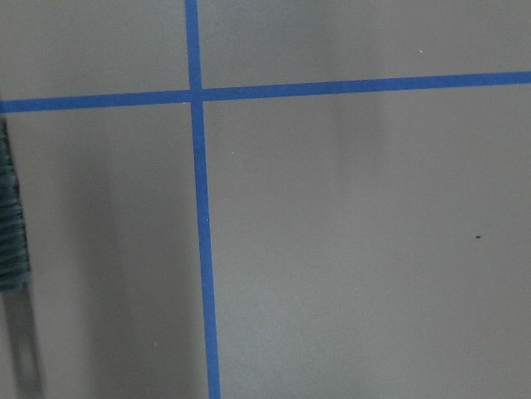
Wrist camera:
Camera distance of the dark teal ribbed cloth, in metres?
0.30 m
